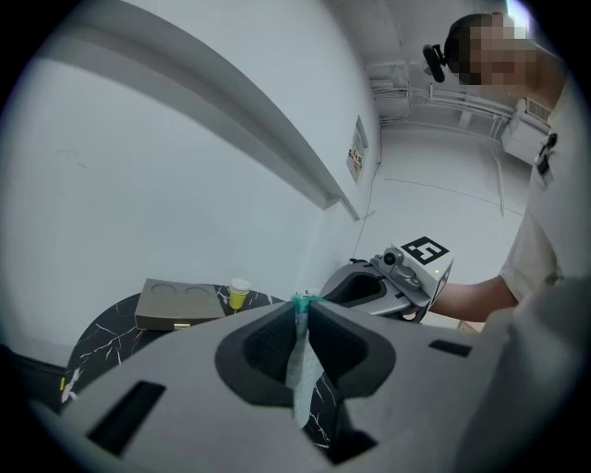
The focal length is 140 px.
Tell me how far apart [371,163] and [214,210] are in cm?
178.6

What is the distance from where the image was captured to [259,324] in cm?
7.0

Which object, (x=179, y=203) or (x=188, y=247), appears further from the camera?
(x=188, y=247)

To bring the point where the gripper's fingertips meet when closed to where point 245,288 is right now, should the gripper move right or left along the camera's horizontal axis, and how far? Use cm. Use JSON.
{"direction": "left", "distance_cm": 20.0}

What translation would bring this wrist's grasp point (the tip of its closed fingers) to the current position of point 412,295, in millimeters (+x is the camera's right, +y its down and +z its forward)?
(126, 17, 19)

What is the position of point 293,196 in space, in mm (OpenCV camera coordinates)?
(-29, -243, 848)

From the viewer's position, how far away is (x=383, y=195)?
5.233 feet

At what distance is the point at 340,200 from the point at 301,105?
80.3cm

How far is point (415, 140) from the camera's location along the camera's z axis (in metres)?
1.414

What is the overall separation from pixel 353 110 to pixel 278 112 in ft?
2.831

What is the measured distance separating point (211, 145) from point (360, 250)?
1.730m

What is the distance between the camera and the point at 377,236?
61.79 inches

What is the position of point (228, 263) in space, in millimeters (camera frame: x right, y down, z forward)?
(-329, 136, 617)

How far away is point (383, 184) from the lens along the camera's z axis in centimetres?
161.3

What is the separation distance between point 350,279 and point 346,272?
0.013m

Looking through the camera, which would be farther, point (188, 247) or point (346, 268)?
point (188, 247)

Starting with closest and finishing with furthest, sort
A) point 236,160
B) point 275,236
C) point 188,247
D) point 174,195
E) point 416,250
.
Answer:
point 416,250 < point 174,195 < point 188,247 < point 236,160 < point 275,236

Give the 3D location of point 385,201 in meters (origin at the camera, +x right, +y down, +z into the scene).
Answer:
(1.107, -0.423, 1.574)

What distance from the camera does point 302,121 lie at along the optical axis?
52.3 cm

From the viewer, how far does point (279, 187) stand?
74.5 cm

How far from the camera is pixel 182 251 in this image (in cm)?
44.0

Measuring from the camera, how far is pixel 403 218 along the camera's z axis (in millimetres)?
1439

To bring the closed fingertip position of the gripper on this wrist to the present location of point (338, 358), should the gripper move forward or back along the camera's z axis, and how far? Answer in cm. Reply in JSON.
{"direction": "back", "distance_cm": 4.3}

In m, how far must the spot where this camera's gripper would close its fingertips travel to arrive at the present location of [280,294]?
0.992

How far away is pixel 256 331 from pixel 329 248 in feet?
3.932

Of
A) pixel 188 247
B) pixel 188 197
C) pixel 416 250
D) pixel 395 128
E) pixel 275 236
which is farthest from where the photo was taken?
pixel 395 128

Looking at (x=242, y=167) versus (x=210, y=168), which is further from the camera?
(x=242, y=167)
